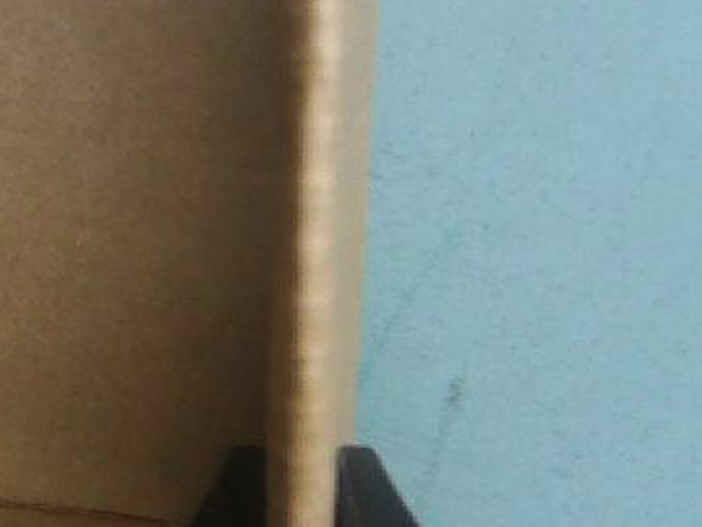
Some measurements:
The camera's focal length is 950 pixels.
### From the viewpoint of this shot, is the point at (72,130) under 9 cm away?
No.

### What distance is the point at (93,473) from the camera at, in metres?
Approximately 0.167 m.

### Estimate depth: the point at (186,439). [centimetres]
Approximately 16.6 cm.

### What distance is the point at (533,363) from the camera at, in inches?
Approximately 13.1 in.

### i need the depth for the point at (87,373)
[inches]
Approximately 6.4 in.

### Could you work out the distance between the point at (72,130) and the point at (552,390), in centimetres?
Approximately 22.6 cm.

